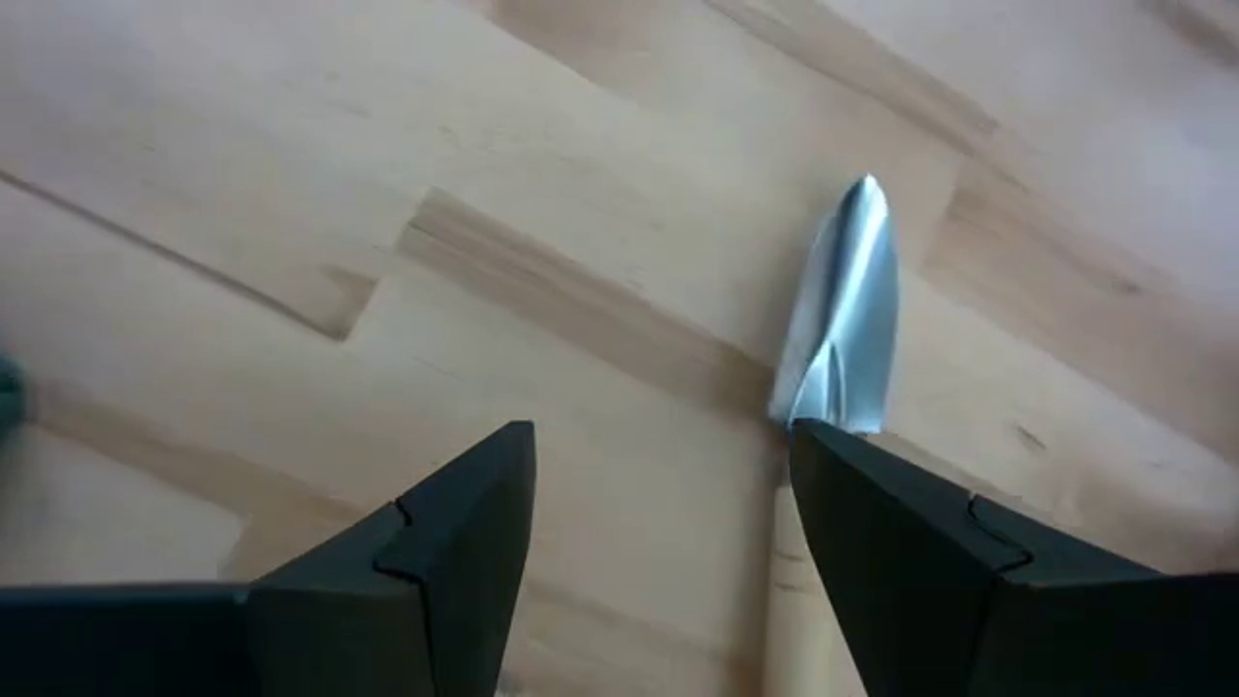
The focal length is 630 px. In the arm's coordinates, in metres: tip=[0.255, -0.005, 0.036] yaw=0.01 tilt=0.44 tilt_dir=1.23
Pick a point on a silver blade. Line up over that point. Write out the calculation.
Silver blade: at (850, 308)
Spot straight below the gripper: (623, 429)
Offset right in the image ≈ 0.057 m
Offset up in the image ≈ 0.031 m
Image right, in the arm's axes = (cos(yaw), sin(yaw)) = (cos(0.01), sin(0.01)) = (1.000, 0.010)
Image up, in the arm's axes = (-sin(yaw), cos(yaw)) = (-0.010, 1.000)
Move = offset right × image right + offset up × image up = 0.057 × (1.000, 0.010) + 0.031 × (-0.010, 1.000) = (0.057, 0.032) m
New position = tip + move = (0.255, -0.005) + (0.057, 0.032) = (0.312, 0.027) m
Distance to move = √(0.057² + 0.032²) = 0.065 m
Lined up before moving (within 0.02 m)? 0.065 ≥ 0.02, so no
